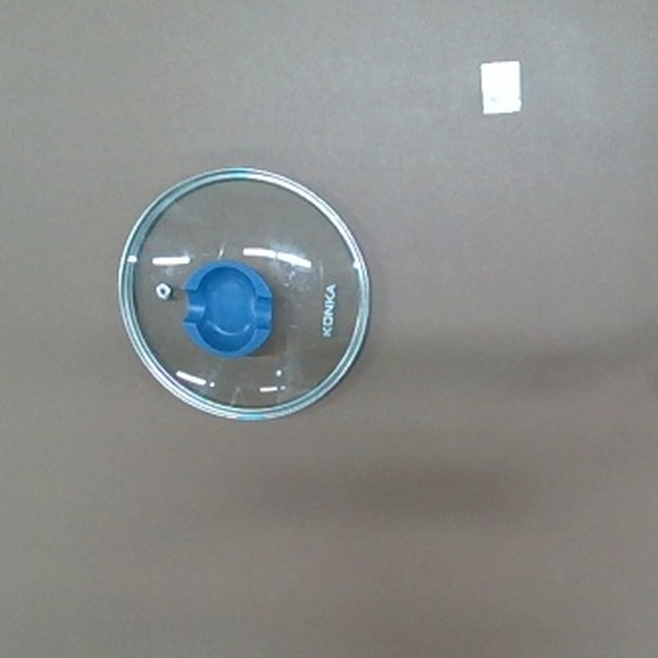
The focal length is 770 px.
Question: I need the width of the lid @ (246, 298). (Unit: centimetres)
Answer: 16.8cm or so.

Question: What's the spatial distance between the lid @ (246, 298) and the small white tag @ (502, 78)? (Unit: centimetres)
Answer: Around 21.6cm, point to point.

